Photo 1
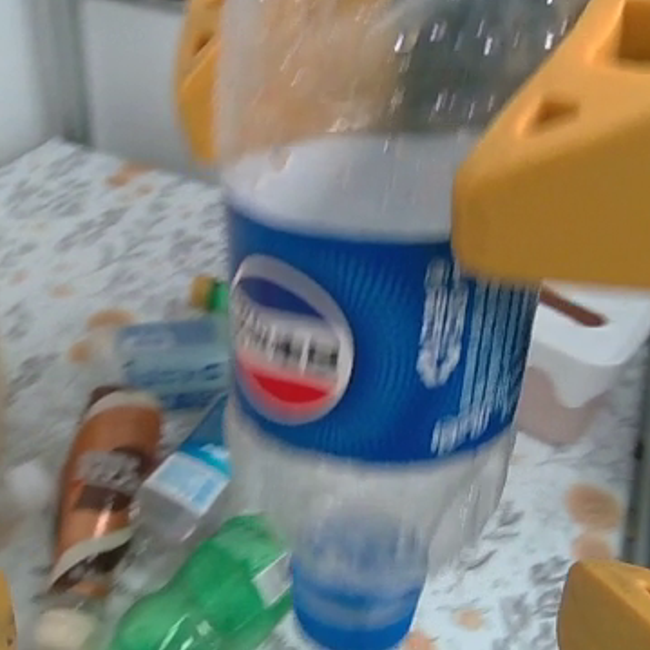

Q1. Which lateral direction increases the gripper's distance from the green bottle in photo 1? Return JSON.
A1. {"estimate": "right"}

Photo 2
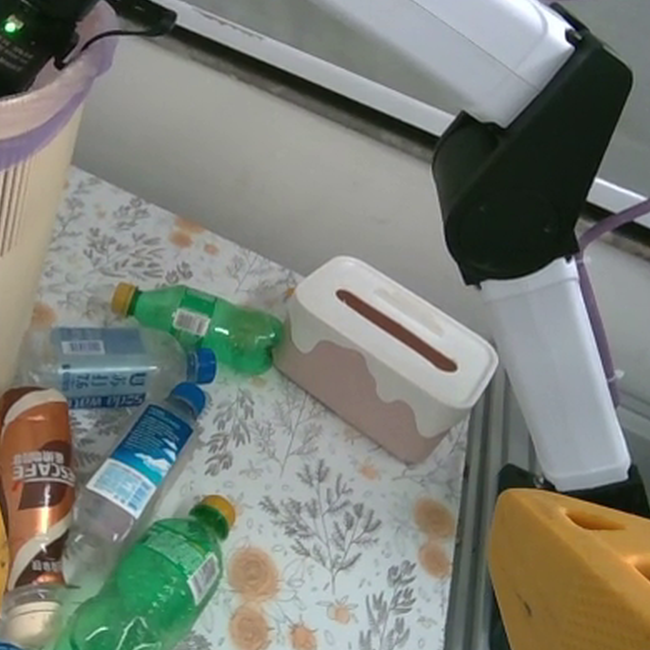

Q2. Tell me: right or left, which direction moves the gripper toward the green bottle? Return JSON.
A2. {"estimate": "left"}

